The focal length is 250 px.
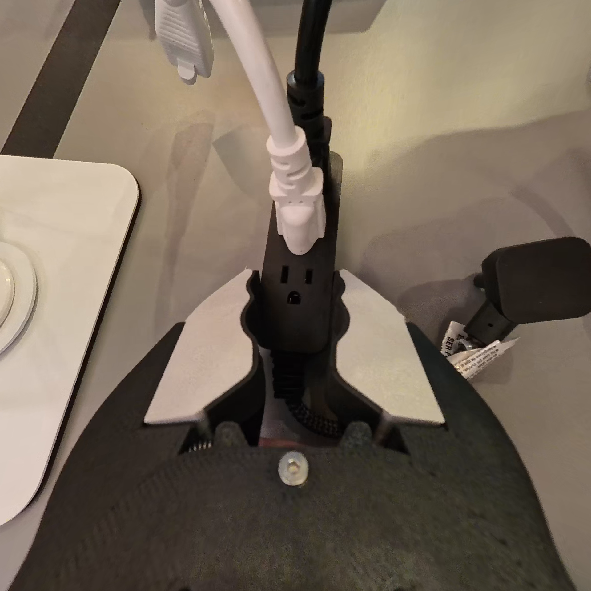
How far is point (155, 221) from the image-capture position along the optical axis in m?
0.172

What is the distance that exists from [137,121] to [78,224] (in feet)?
0.310

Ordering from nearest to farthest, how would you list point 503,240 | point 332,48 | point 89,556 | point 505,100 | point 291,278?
point 89,556
point 291,278
point 503,240
point 505,100
point 332,48

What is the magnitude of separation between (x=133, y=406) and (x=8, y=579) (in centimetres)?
17.0

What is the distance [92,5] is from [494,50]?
353 millimetres

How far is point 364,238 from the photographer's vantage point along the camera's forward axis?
15.8 centimetres

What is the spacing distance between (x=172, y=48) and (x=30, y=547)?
0.907 feet

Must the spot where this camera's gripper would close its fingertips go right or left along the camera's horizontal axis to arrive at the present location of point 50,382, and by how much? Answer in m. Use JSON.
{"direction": "left", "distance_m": 0.145}

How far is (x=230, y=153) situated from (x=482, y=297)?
0.192m

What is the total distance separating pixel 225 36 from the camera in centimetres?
21.0

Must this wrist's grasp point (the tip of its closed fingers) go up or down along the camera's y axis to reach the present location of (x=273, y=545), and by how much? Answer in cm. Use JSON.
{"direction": "down", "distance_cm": 5.1}

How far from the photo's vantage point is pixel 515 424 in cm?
12.7

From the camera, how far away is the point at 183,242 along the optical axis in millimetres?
167

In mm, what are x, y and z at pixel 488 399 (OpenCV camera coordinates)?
(102, 55, 131)

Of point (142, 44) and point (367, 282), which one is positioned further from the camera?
point (142, 44)

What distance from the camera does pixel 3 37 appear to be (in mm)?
231

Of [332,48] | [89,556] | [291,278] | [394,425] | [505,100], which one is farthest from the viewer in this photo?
[332,48]

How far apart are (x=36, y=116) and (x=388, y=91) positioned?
283 millimetres

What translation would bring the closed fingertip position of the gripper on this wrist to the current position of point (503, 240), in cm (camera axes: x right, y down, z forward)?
(12.6, -2.3, 0.8)

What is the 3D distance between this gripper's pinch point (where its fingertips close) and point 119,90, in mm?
222

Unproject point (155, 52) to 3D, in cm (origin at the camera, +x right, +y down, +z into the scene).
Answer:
(-11.9, -20.7, 21.1)

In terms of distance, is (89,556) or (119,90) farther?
(119,90)

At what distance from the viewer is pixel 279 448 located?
0.053m

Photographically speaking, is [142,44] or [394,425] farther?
[142,44]

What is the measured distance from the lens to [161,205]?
17.5cm

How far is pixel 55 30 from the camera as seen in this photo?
22.8cm

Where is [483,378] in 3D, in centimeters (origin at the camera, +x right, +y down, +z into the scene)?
(10.1, 4.5, 13.4)
